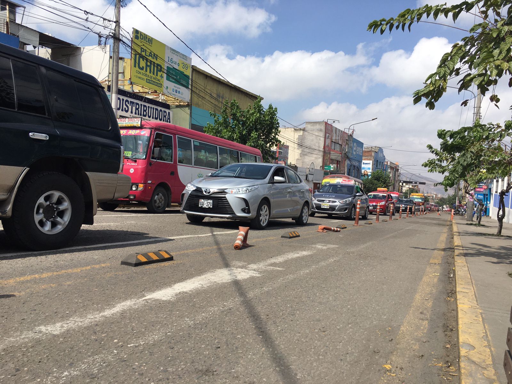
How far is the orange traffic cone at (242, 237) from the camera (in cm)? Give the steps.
Opposite edges: (239, 226), (239, 249)
Physical size ≈ 37.9 cm
Size in the image = 249 - 226 = 23 px
Focal length ≈ 420 px
Distance from the camera = focal length · physical size / size in the image = 420 · 37.9 / 23 = 692.1 cm
